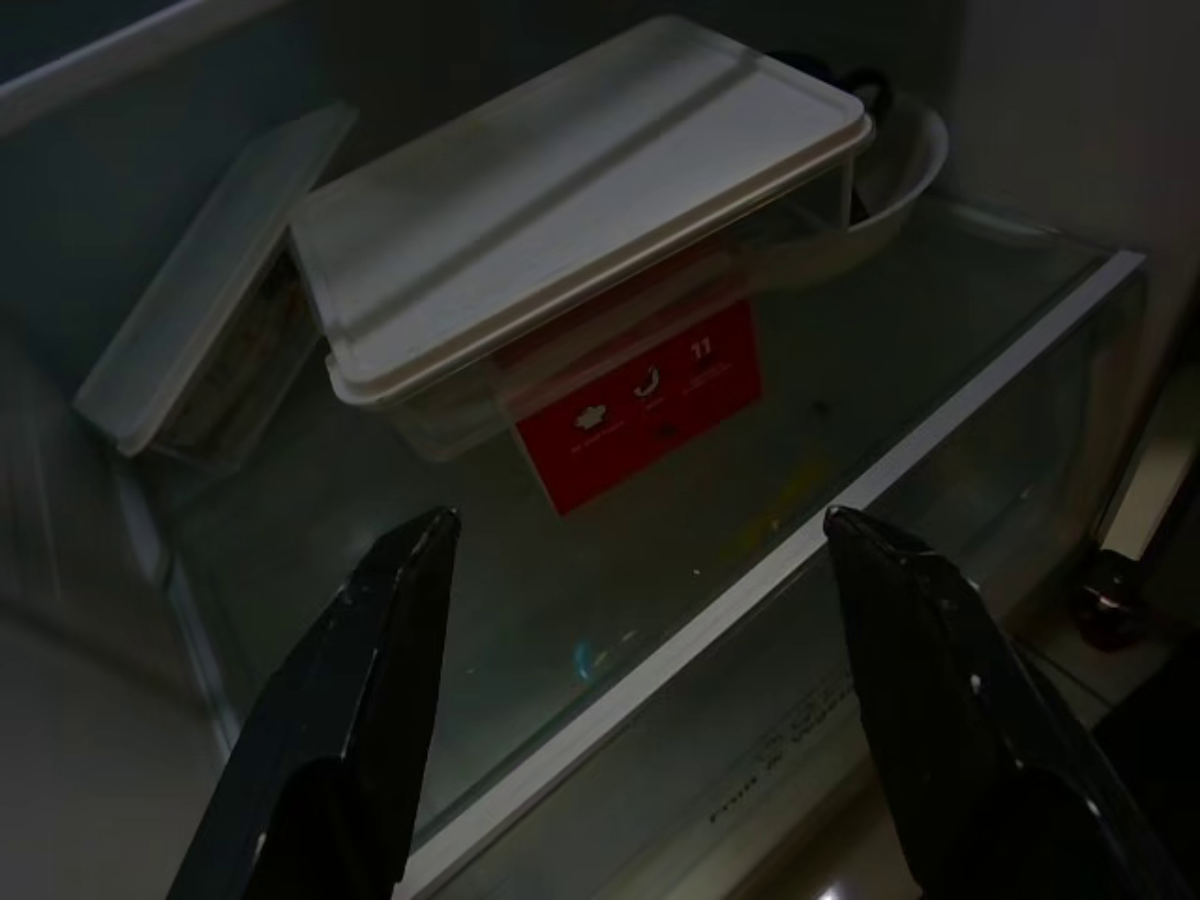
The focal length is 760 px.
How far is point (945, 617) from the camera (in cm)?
7.9
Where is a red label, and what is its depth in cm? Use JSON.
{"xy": [597, 435], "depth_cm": 30.9}
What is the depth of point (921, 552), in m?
0.089
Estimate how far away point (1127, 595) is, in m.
0.503
